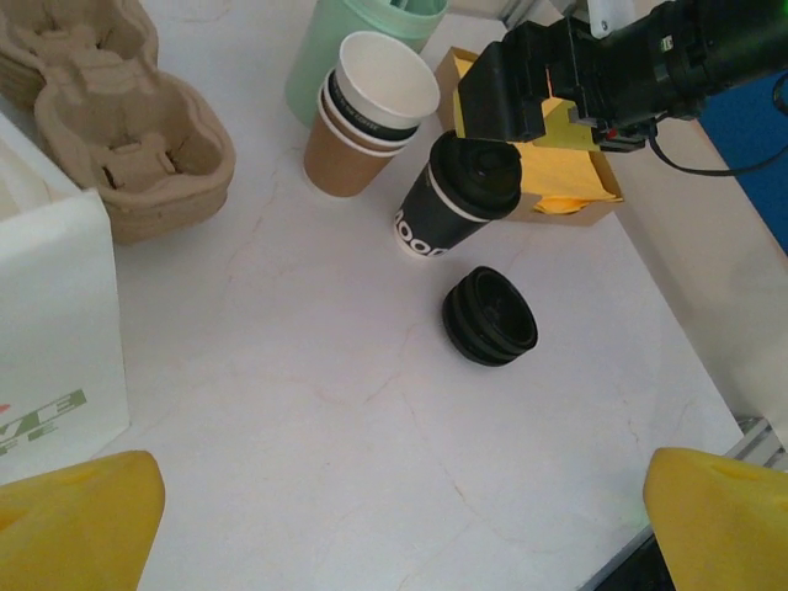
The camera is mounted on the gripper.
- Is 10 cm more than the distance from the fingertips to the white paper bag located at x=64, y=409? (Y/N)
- N
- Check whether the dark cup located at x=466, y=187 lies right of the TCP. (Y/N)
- Y
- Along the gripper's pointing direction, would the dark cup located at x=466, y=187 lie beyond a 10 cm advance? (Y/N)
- Y
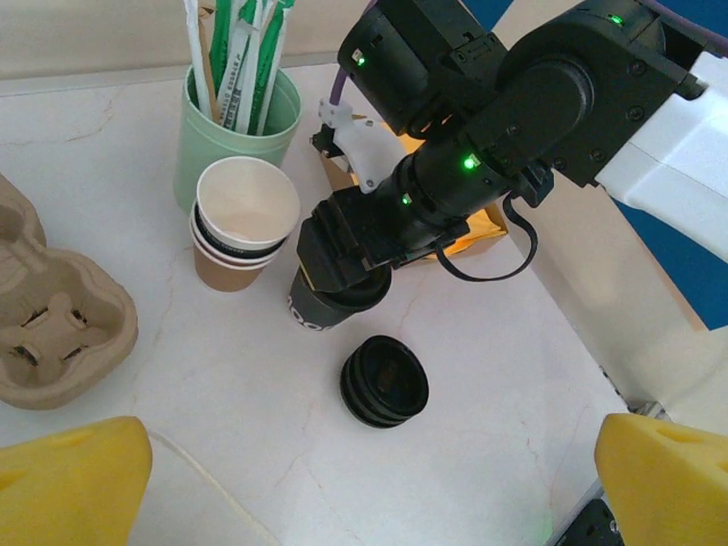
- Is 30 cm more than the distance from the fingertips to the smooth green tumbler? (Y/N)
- N
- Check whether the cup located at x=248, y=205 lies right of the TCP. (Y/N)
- N
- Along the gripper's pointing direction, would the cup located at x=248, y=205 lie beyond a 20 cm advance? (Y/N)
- Y
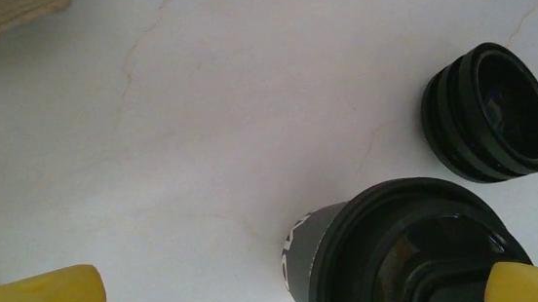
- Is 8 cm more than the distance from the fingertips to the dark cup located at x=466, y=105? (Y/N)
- N
